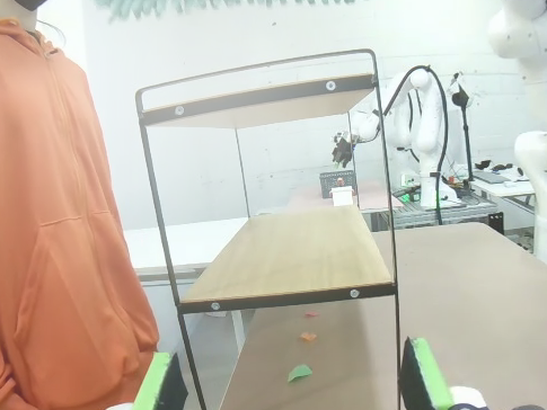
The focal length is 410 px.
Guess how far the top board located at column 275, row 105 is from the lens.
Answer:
13.8 inches
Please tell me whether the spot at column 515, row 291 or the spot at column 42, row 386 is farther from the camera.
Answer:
The spot at column 515, row 291
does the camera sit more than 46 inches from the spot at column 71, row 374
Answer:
No
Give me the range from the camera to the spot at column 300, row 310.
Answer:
27.1 inches
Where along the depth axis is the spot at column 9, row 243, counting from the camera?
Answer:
17.2 inches
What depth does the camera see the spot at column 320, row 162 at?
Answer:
142.6 inches
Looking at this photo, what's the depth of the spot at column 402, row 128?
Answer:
107.5 inches
